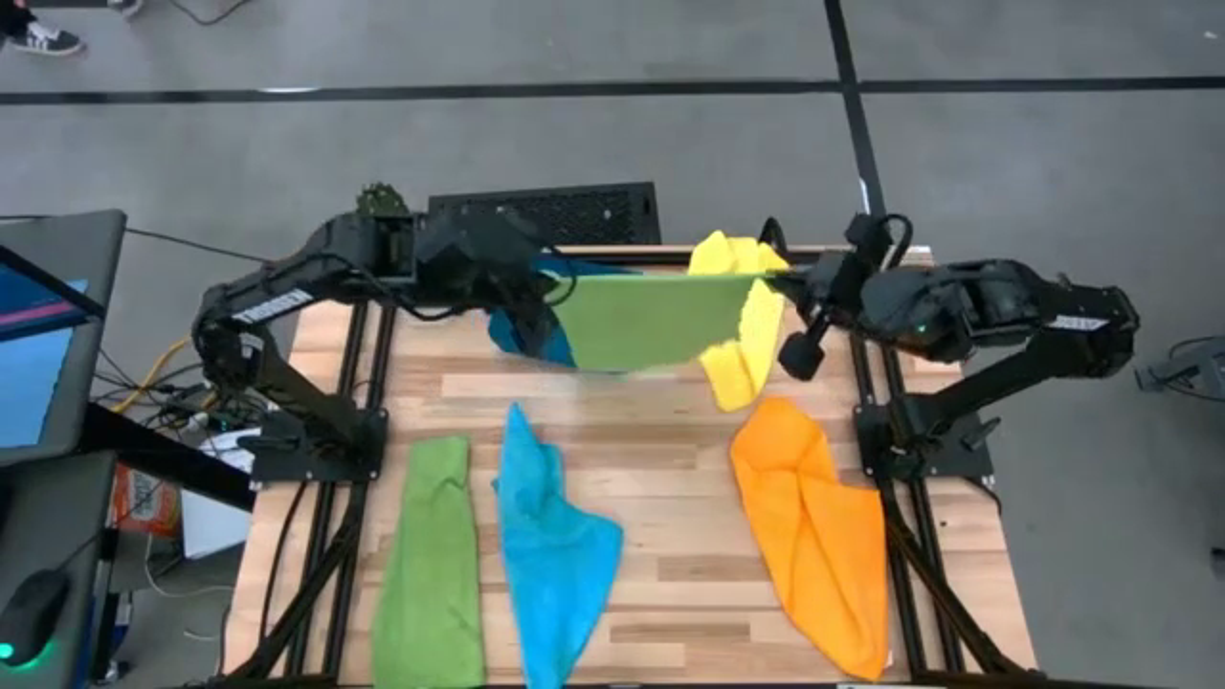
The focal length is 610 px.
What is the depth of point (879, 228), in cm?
64.1
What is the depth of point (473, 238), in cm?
53.7
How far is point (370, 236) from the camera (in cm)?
54.6
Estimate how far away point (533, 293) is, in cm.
67.7
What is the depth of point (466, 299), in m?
0.625
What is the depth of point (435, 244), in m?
0.545
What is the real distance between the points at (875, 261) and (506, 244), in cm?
40.0
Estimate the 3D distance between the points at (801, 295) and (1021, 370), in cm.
34.5
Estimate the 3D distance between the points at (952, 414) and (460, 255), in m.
0.707
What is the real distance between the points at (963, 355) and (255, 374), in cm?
74.9
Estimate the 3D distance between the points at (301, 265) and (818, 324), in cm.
51.9
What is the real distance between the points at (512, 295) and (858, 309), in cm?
36.1
